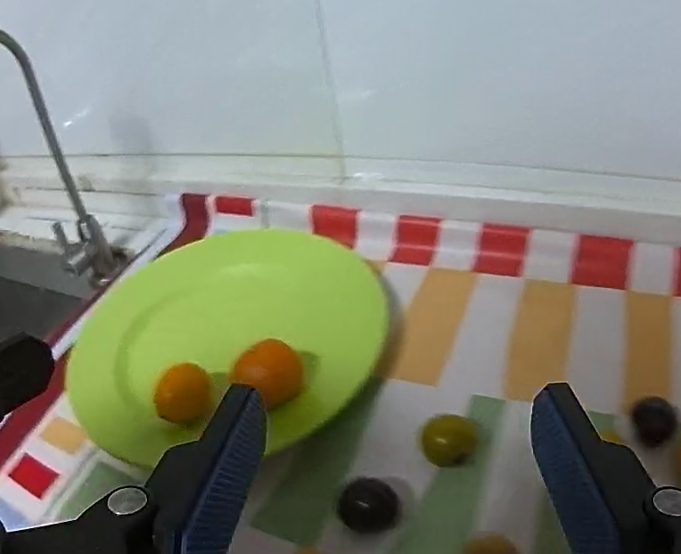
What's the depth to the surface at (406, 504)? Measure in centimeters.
The surface at (406, 504) sits 24.9 centimeters from the camera.
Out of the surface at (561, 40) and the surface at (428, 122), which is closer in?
The surface at (561, 40) and the surface at (428, 122) differ in depth, and the closer of them is the surface at (561, 40).
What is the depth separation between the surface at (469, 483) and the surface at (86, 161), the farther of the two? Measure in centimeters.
Measured from the camera, the surface at (86, 161) sits behind the surface at (469, 483) by 28.4 centimeters.
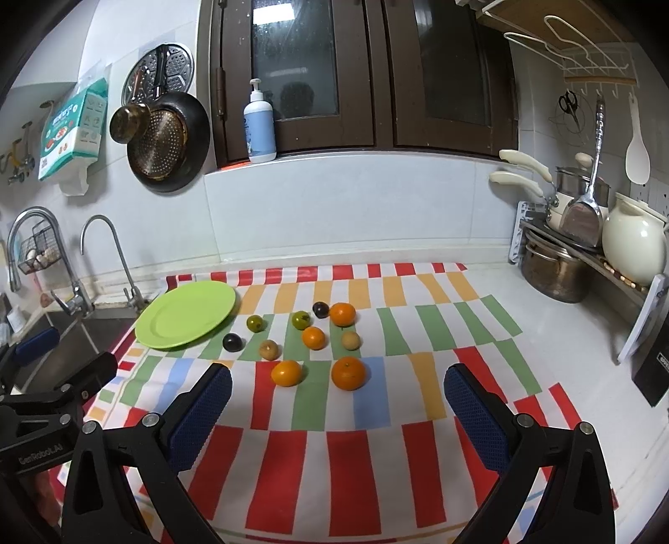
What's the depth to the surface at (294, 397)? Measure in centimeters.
The surface at (294, 397) sits 27.9 centimeters from the camera.
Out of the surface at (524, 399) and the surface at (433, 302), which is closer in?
The surface at (524, 399) and the surface at (433, 302) differ in depth, and the closer of them is the surface at (524, 399).
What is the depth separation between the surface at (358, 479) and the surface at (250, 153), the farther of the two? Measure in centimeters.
Measured from the camera, the surface at (250, 153) sits behind the surface at (358, 479) by 25.6 centimeters.
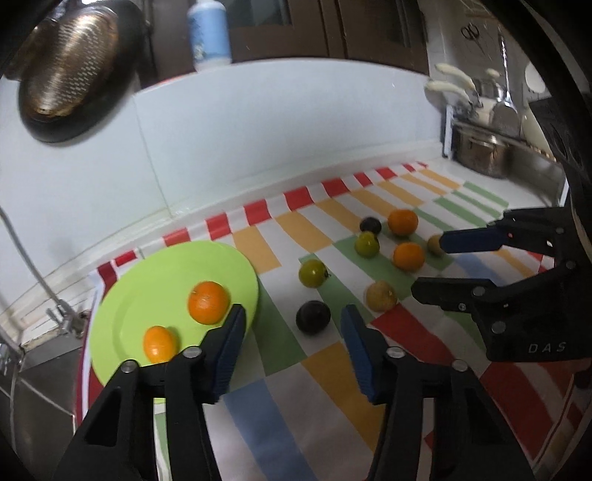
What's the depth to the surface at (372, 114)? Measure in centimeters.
The surface at (372, 114) sits 38.0 centimeters from the camera.
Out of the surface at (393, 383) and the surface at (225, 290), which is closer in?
The surface at (393, 383) and the surface at (225, 290) differ in depth, and the closer of them is the surface at (393, 383).
